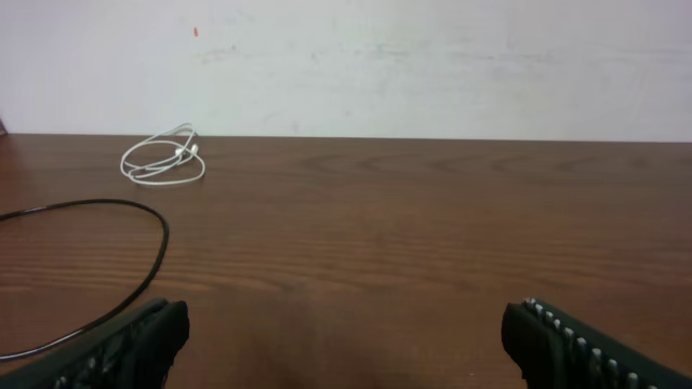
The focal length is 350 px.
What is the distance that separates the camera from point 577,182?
0.502 m

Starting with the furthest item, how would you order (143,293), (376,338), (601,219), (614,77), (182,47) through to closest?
(614,77) → (182,47) → (601,219) → (143,293) → (376,338)

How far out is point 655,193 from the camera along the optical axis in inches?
18.99

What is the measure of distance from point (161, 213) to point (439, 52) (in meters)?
0.453

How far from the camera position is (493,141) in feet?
2.031

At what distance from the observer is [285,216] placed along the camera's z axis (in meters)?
0.412

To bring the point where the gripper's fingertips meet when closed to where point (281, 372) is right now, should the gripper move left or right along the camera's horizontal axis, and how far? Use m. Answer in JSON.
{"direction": "left", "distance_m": 0.047}

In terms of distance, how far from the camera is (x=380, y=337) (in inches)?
10.96

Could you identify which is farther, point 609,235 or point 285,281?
point 609,235

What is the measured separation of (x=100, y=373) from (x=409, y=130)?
1.916 ft

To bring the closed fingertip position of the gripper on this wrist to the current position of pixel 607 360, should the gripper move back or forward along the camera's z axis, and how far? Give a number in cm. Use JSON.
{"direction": "back", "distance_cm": 3.2}

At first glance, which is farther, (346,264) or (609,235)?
(609,235)

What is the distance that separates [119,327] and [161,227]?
356 millimetres

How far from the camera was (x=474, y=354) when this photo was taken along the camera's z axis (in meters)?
0.267

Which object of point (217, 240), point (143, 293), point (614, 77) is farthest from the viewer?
point (614, 77)

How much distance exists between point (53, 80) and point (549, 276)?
0.746 m

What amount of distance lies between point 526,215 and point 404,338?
245mm

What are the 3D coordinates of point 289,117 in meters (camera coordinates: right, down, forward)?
(-0.099, -0.131, 0.590)

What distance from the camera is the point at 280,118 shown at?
59.1cm

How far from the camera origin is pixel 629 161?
0.566m

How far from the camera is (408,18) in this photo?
0.515 metres

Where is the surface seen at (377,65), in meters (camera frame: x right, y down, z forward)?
(0.046, -0.203, 0.549)

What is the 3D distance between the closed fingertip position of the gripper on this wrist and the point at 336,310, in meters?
0.214

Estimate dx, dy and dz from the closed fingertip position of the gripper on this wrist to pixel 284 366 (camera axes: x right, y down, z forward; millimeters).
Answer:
(-45, 92, 160)

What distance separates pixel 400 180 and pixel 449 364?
0.274m

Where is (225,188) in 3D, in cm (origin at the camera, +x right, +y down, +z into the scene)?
(-16.2, -0.9, 46.2)
